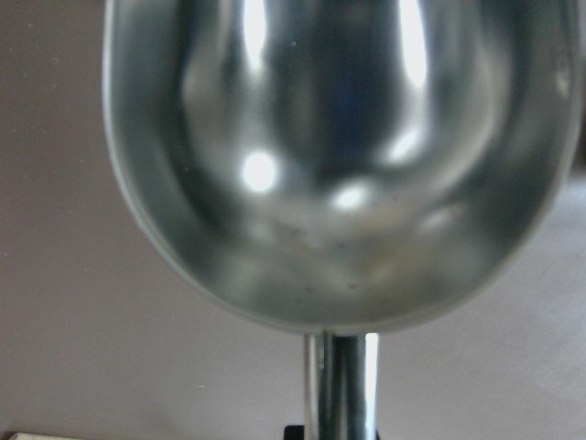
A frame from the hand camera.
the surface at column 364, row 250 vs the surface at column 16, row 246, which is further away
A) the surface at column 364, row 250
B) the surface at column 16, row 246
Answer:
B
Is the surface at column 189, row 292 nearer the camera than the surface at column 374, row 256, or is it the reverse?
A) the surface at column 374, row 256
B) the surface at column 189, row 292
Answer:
A
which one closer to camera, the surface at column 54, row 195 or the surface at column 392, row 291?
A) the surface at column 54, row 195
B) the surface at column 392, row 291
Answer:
B
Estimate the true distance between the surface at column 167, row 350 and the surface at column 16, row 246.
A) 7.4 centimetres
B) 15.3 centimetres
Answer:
B
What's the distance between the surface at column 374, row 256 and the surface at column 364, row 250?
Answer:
0.5 centimetres
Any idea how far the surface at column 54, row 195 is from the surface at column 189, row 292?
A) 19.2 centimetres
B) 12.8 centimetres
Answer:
B
